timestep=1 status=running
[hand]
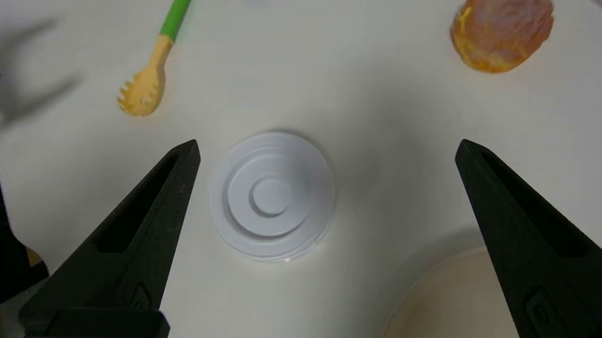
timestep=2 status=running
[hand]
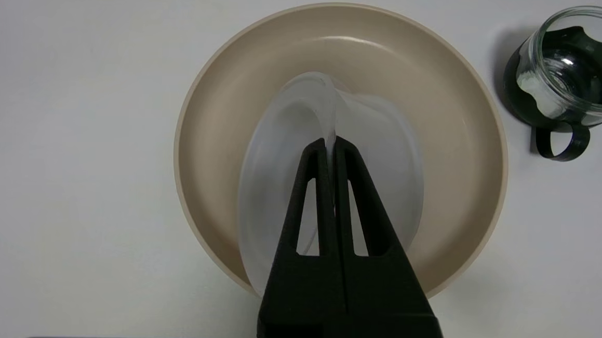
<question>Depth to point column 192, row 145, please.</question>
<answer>Maybe 23.2 centimetres.</answer>
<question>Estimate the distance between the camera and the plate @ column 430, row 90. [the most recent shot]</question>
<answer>Approximately 27.1 centimetres.</answer>
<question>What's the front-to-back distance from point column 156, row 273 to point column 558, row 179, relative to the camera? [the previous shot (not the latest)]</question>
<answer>Just about 20.6 centimetres.</answer>
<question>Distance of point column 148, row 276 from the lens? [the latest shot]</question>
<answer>About 23.1 centimetres.</answer>
